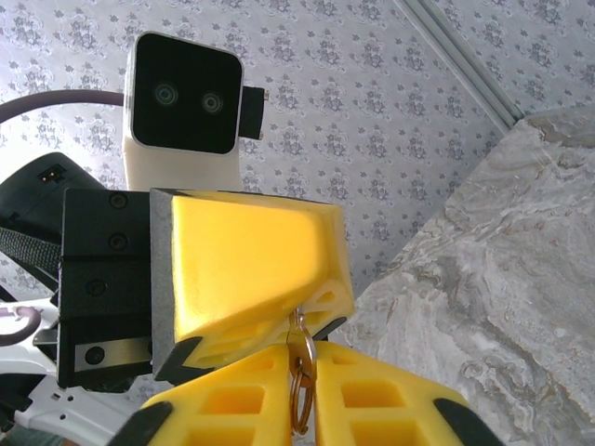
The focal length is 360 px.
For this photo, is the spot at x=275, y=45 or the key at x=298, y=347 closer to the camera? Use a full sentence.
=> For the spot at x=275, y=45 versus the key at x=298, y=347, closer to the camera is the key at x=298, y=347.
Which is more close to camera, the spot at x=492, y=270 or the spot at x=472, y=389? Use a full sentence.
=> Of the spot at x=472, y=389 and the spot at x=492, y=270, the one nearer the lens is the spot at x=472, y=389.
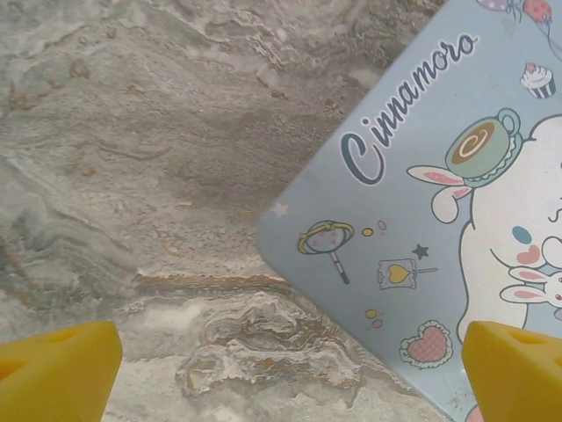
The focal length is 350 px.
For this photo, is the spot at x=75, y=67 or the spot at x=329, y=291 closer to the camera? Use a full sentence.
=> For the spot at x=75, y=67 versus the spot at x=329, y=291, closer to the camera is the spot at x=329, y=291.
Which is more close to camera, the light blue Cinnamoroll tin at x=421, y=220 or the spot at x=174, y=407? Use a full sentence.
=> Of the spot at x=174, y=407 and the light blue Cinnamoroll tin at x=421, y=220, the one nearer the lens is the light blue Cinnamoroll tin at x=421, y=220.
